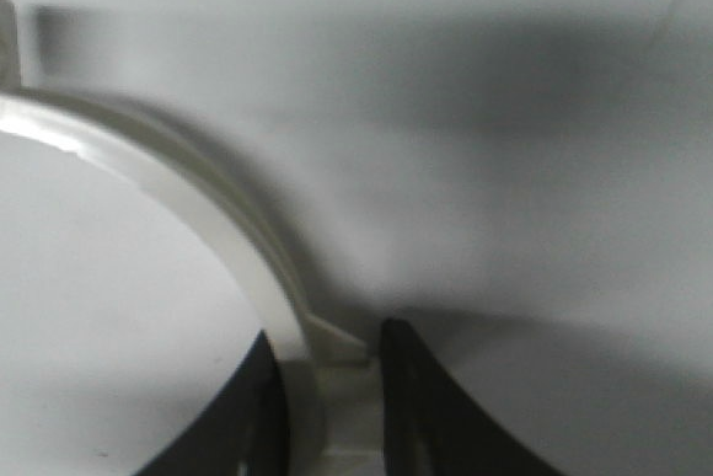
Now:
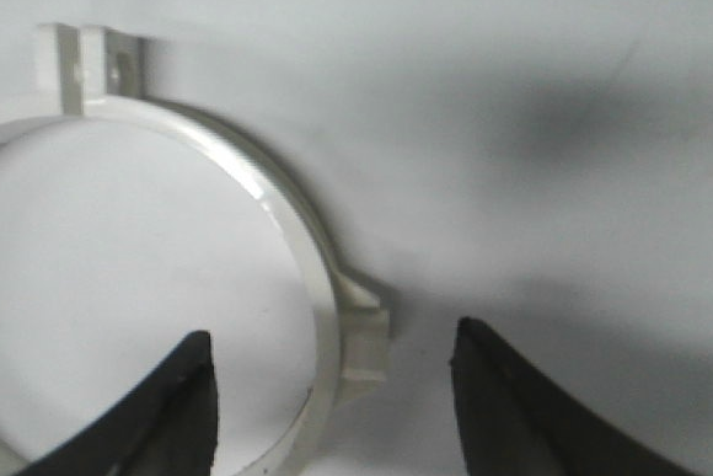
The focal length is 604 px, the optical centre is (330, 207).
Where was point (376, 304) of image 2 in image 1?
[362, 353]
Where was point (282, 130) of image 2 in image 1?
[222, 122]
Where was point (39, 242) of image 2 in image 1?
out of view
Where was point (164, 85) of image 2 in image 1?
[54, 68]
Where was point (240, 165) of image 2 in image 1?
[157, 178]
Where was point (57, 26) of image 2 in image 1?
out of view
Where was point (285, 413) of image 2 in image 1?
out of view
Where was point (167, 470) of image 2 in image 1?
on the gripper
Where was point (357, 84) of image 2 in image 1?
[319, 52]
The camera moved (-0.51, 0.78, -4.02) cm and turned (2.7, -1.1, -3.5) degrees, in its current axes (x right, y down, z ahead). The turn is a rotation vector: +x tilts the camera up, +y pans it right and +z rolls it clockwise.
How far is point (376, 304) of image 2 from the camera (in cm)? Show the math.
In image 1: (362, 353)
Lens distortion: small
Without the rotation = (362, 353) rotated by (-2.7, 1.1, 3.5) degrees = (364, 386)
Disparity in y = 386 − 304 = 82 px
Pixels from centre = 386 − 207 = 179 px
Depth = (focal length × move down − pixels from centre × move ahead) / disparity = (604 × 0.78 − 179 × (-4.02)) / 82 = (471.12 − (-719.58)) / 82 = 1190.7 / 82 = 14.5 cm
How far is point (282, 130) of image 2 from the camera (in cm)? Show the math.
In image 1: (222, 122)
Lens distortion: small
Without the rotation = (222, 122) rotated by (-2.7, 1.1, 3.5) degrees = (239, 145)
Disparity in x = 239 − 282 = -43 px
Pixels from centre = 239 − 330 = -91 px
Depth = (focal length × move right − pixels from centre × move ahead) / disparity = (604 × (-0.51) − (-91) × (-4.02)) / (-43) = (-308.04 − 365.82) / (-43) = -673.86 / (-43) = 15.7 cm
